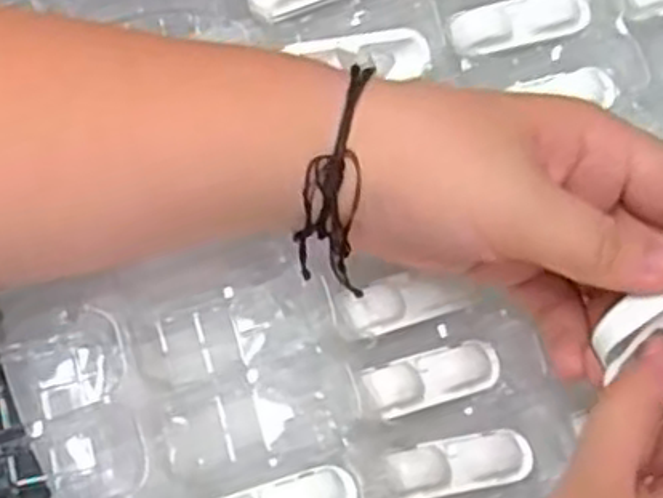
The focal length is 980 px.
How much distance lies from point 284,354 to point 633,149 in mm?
145

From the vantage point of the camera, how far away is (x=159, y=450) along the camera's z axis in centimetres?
34.0

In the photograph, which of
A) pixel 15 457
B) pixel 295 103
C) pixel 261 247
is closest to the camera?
pixel 295 103

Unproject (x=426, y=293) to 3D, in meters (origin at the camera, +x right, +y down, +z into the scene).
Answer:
(0.037, 0.017, 0.379)

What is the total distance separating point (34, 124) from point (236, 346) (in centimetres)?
12.4

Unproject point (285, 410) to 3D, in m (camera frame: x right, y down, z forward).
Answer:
(-0.017, 0.060, 0.359)

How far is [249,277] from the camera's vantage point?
0.368 m

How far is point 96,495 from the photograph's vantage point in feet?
1.098

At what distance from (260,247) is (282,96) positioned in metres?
0.087

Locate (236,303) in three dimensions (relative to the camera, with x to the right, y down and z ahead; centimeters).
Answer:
(-3.6, 2.0, 36.6)

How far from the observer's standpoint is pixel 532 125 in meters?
0.297

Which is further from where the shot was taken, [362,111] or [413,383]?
[413,383]

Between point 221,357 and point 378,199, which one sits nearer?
point 378,199

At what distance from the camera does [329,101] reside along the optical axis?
30.1 centimetres

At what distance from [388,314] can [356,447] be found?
5.1 cm

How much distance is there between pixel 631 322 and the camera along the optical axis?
299 mm

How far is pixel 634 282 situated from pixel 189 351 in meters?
0.161

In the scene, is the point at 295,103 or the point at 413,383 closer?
the point at 295,103

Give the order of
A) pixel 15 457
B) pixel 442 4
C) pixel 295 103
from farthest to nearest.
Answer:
pixel 442 4, pixel 15 457, pixel 295 103

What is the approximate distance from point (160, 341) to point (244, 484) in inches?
2.37

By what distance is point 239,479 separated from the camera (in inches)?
13.65

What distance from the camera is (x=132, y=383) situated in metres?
0.346

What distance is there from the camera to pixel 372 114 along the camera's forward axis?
11.91 inches
